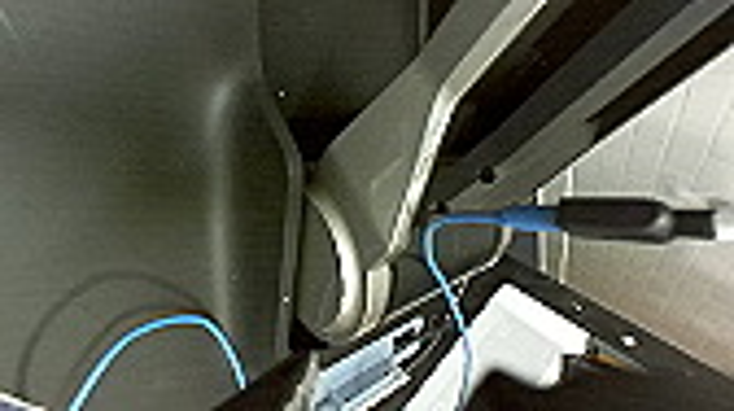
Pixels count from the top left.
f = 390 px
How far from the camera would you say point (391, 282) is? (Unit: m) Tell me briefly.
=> The estimated depth of point (391, 282) from the camera is 0.250 metres.
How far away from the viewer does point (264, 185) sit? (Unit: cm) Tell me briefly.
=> The distance from the camera to point (264, 185) is 24.1 centimetres.
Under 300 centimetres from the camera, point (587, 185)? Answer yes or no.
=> Yes
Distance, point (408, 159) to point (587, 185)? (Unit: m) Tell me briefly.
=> Measured in 3D, the distance from point (408, 159) to point (587, 185) is 1.337 metres.
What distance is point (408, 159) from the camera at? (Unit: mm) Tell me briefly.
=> Seen from the camera, point (408, 159) lies at a depth of 202 millimetres.
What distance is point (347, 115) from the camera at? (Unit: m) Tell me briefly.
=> Relative to the camera, point (347, 115) sits at a depth of 0.340 metres.
